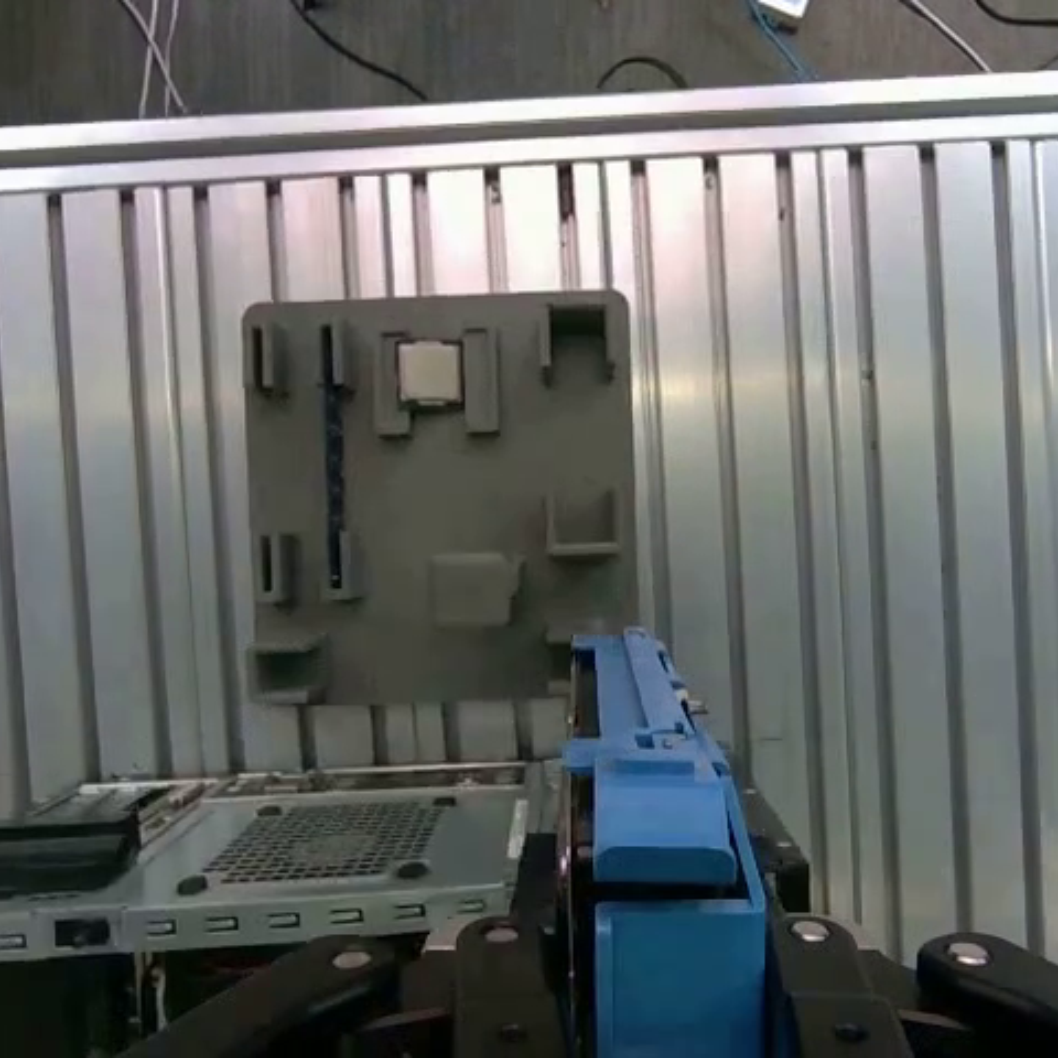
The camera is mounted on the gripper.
1. If a lid made to fit the small square chip seen at column 428, row 373 were put over the grey fixture plate seen at column 437, row 494, would it be too small?
yes
2. If the small square chip seen at column 428, row 373 were tagged 'small' and the grey fixture plate seen at column 437, row 494 tagged 'large', would the tags be wrong?
no
